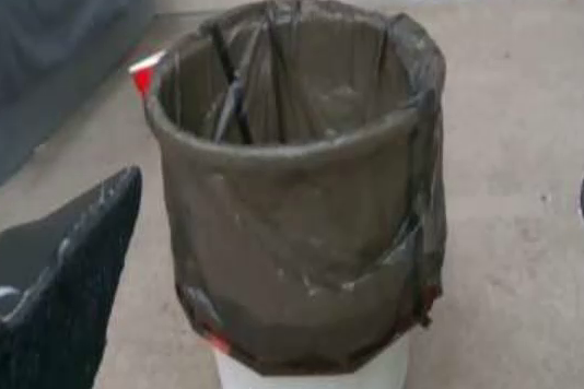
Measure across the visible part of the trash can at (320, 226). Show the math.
Physical size ≈ 22.5 cm
Edges: (170, 228), (445, 226)
Apparent size = √((445 - 170)² + (228 - 226)²) = 275 px
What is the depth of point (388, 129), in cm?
35.9
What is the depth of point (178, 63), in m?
0.494
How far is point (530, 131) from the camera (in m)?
0.898
